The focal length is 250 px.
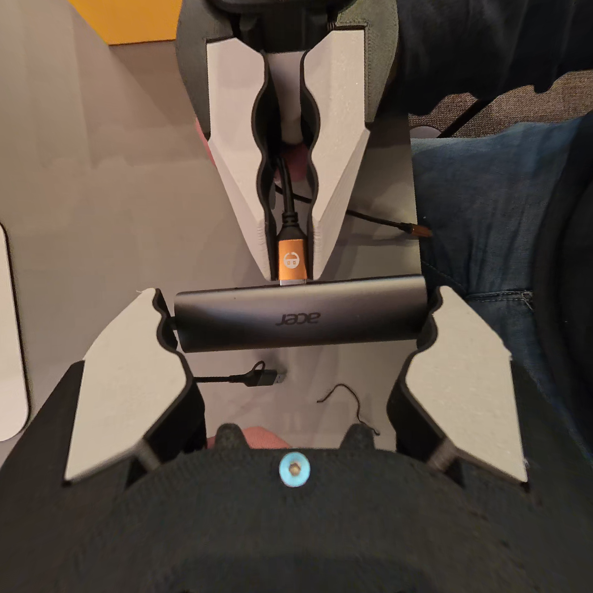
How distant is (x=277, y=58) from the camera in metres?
0.122

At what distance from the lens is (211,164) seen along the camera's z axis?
0.828 ft

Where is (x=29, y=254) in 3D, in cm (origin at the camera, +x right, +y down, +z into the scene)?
(-26.6, -4.2, 24.8)

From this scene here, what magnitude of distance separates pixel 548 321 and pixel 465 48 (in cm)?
26.9

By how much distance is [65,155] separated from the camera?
0.249 meters

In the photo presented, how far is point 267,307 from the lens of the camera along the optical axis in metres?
0.108

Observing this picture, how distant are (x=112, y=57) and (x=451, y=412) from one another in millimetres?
397

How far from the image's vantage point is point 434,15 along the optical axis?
0.167 meters

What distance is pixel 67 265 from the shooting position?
249 millimetres

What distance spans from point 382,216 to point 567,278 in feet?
0.636

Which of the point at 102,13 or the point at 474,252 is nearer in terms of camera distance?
the point at 102,13

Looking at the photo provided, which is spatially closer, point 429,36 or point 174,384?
point 174,384

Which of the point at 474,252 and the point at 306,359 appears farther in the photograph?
the point at 474,252

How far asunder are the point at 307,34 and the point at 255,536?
172mm

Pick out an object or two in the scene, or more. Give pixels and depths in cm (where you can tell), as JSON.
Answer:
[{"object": "dark grey USB hub", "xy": [300, 313], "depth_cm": 10.8}, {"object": "black cable", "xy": [287, 192]}, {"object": "grey table", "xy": [96, 192], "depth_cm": 25.0}]

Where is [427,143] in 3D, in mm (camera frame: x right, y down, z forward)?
(183, -213, 347)

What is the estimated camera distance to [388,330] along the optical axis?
0.108m

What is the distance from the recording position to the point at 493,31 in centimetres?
17.6
